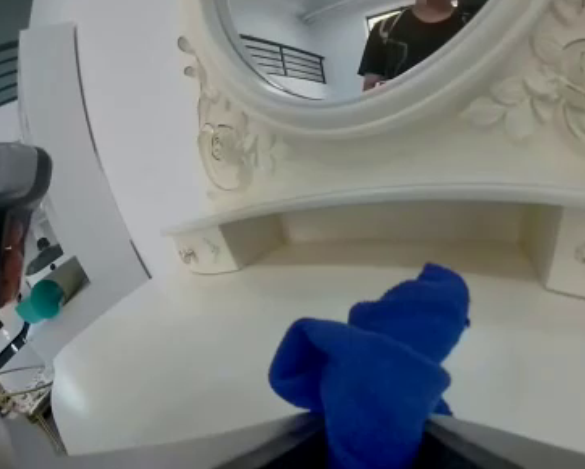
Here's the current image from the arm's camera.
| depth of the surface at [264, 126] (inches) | 15.0 |
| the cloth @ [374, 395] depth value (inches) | 2.4 |
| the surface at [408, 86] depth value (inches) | 8.9 |
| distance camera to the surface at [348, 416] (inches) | 2.5 |
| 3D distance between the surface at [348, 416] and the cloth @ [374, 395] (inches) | 0.5 |
